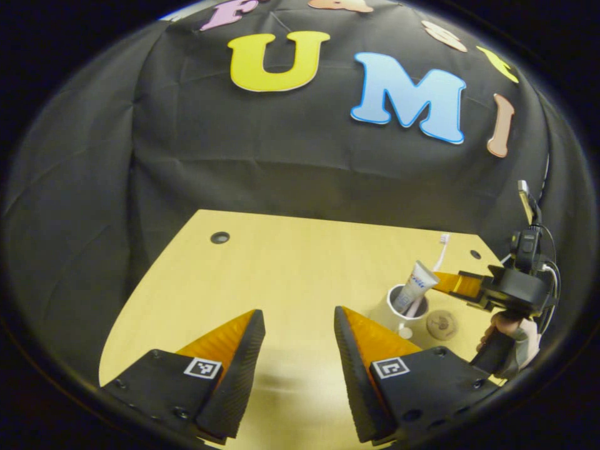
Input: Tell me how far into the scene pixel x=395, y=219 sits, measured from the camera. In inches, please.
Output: Close to 26.9 in.
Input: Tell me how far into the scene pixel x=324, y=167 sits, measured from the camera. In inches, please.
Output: Close to 24.7 in.
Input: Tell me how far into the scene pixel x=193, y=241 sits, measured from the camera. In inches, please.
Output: Close to 20.6 in.
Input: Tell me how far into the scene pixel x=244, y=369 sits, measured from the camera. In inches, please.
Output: Close to 2.8 in.
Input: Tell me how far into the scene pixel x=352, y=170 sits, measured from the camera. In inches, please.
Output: Close to 24.2 in.
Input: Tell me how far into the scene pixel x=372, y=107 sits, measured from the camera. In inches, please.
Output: Close to 19.0 in.
